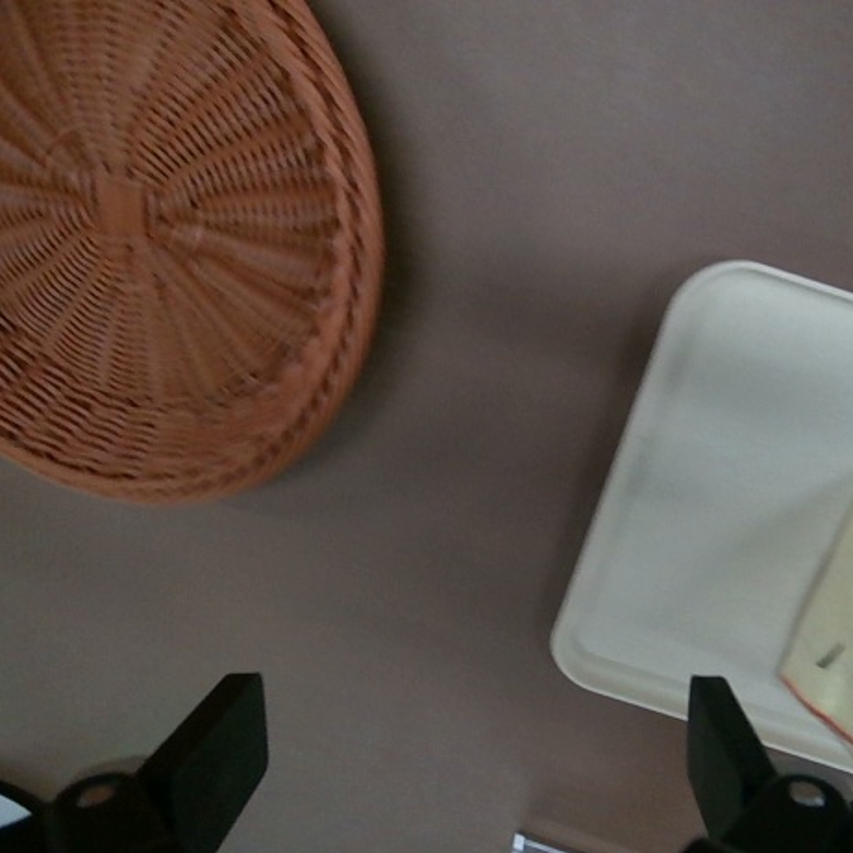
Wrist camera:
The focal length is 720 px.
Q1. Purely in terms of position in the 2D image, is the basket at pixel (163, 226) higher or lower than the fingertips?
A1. Higher

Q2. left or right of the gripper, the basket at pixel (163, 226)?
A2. Left

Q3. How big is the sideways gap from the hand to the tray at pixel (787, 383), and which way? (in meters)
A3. Right: 0.139 meters

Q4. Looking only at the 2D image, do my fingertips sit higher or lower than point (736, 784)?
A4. Higher

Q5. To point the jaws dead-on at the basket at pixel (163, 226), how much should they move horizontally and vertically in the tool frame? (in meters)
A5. Left: 0.177 meters, up: 0.133 meters

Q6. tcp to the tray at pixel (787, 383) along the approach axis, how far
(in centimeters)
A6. 20.7 centimeters

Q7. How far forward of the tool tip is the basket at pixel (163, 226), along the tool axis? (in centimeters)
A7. 22.7 centimeters

